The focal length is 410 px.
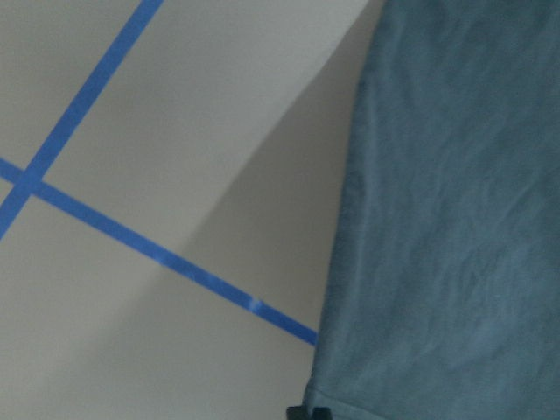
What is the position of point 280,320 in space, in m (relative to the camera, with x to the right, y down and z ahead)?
(0.000, 0.069, 0.258)

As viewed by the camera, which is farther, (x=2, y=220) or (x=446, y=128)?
(x=446, y=128)

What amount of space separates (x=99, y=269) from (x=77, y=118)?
85 millimetres

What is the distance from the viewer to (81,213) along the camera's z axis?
22.6 cm

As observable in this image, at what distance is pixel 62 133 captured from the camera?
0.728ft

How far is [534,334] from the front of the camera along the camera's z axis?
26.3 centimetres

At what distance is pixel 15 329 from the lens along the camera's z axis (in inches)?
8.84

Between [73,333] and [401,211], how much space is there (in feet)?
0.664

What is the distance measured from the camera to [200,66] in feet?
0.782

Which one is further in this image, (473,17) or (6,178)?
(473,17)

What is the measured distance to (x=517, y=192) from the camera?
0.843 feet

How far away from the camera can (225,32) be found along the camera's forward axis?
0.240m

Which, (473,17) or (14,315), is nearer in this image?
(14,315)

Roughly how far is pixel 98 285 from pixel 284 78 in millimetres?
164

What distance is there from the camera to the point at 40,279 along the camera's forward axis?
224 millimetres

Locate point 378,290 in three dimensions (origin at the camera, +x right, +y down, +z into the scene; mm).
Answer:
(57, 45, 238)

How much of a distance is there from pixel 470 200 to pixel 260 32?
164 millimetres

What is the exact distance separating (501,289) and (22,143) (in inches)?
11.55

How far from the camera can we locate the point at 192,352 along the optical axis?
0.817 feet

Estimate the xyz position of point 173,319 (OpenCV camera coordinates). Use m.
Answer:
(-0.064, 0.064, 0.244)

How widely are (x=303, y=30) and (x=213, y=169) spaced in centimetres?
10.2
